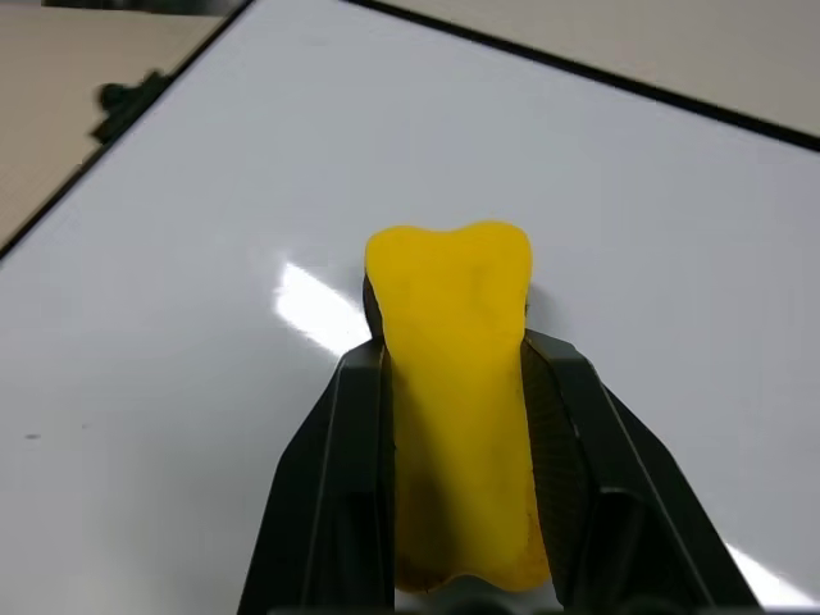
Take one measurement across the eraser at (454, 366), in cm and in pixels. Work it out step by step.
Physical size ~ 6.3 cm
Edge pixels: (447, 230), (465, 574)
Apparent size = sqrt((465 - 447)**2 + (574 - 230)**2) = 344 px
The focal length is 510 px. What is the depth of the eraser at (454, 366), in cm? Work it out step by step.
Depth = focal length * physical size / apparent size = 510 * 6.3 / 344 = 9.3 cm
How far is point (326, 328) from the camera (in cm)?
13.0
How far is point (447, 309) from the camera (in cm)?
9.6
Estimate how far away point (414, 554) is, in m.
0.084
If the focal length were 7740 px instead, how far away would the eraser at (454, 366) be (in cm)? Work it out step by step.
Depth = focal length * physical size / apparent size = 7740 * 6.3 / 344 = 141.8 cm
